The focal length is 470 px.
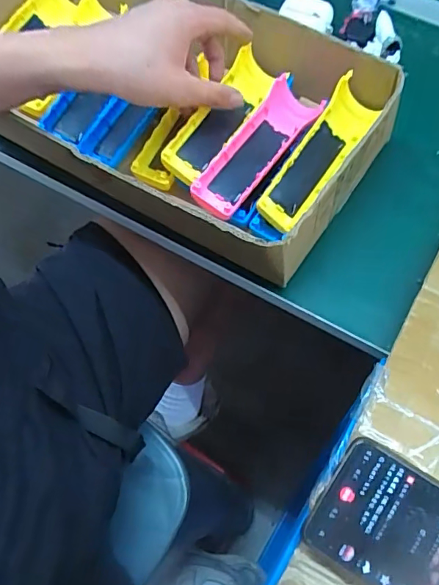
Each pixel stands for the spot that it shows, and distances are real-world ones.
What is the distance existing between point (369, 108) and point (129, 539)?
53.6 centimetres

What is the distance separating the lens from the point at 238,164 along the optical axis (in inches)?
17.45

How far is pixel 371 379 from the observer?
1.046ft

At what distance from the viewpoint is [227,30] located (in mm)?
458

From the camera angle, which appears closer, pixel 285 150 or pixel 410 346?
pixel 410 346

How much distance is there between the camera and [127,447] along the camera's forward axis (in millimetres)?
475

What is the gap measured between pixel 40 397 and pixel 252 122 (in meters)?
0.313

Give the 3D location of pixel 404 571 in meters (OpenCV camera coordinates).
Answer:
(0.109, 0.165, 0.246)

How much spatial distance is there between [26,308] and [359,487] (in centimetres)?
38.6

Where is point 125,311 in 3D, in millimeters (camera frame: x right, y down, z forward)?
(-97, 24, 508)

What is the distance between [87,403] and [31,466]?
0.097 meters

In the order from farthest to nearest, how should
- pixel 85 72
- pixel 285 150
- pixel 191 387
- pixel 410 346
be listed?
pixel 191 387
pixel 285 150
pixel 85 72
pixel 410 346

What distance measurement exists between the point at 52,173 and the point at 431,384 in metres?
0.421

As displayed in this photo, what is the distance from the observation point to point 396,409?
303 millimetres

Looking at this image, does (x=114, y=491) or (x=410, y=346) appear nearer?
(x=410, y=346)

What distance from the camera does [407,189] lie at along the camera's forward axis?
45.9 cm

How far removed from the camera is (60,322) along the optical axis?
1.652 ft

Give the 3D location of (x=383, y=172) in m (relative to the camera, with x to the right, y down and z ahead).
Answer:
(0.168, -0.119, 0.477)

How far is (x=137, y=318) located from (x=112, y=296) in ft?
0.110

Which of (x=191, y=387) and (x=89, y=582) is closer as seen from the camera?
(x=89, y=582)

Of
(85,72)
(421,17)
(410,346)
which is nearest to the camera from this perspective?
(410,346)

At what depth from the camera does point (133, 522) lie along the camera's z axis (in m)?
0.533

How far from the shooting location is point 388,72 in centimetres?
43.4
